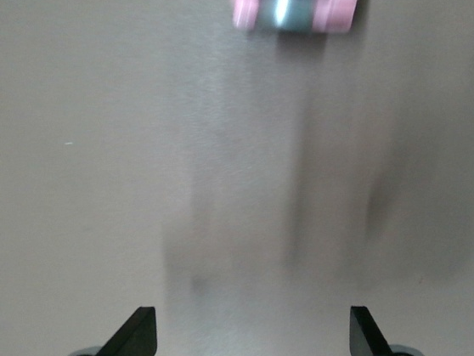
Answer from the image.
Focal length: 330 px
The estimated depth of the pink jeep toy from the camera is 14 cm.
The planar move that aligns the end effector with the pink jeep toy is 3 cm right and 14 cm up.
